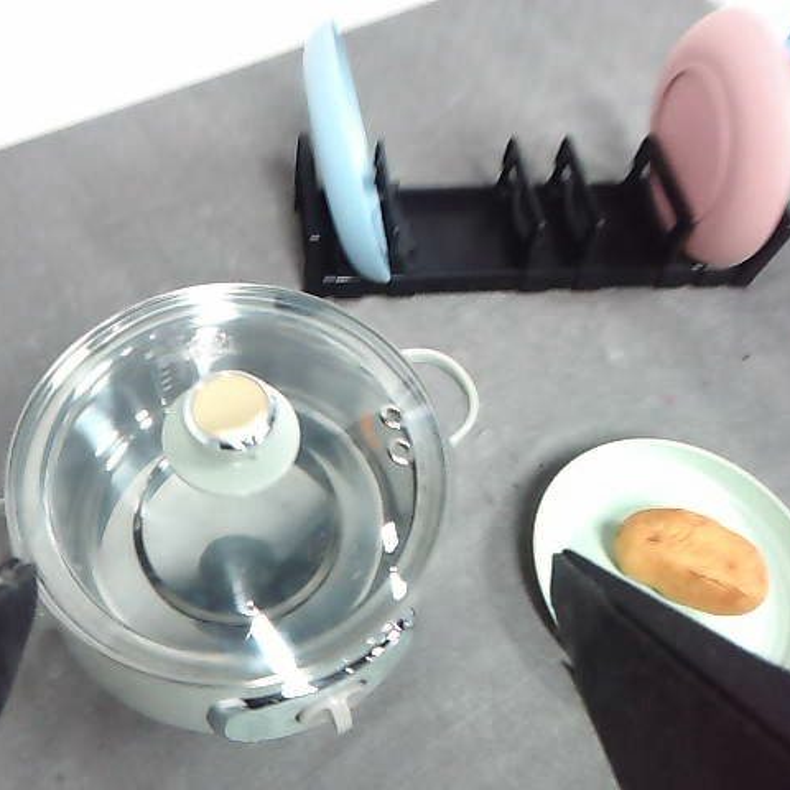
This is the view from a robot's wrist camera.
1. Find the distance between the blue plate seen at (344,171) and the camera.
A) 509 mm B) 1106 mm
A
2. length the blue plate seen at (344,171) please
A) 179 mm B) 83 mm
A
